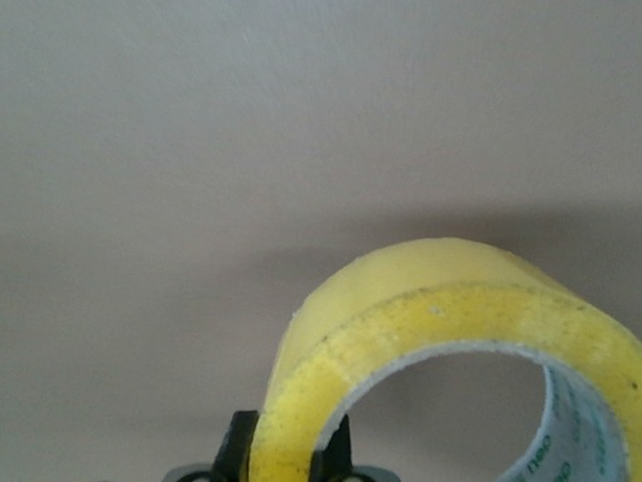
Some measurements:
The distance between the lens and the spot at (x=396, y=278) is 5.3 inches.
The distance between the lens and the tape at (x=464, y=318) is 4.8 inches.
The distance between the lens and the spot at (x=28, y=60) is 9.3 inches.
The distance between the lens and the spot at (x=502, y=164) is 8.7 inches.
